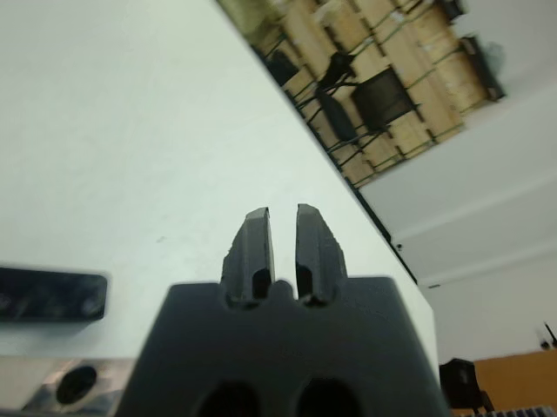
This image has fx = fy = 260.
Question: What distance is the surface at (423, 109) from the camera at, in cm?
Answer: 222.6 cm

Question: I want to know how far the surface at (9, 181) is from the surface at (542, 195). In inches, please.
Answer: 112.8 in

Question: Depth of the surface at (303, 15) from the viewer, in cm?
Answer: 213.5 cm

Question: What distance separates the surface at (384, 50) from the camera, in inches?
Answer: 85.6 in

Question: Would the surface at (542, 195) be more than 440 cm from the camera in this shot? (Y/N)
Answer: N

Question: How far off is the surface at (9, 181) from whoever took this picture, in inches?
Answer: 5.7 in

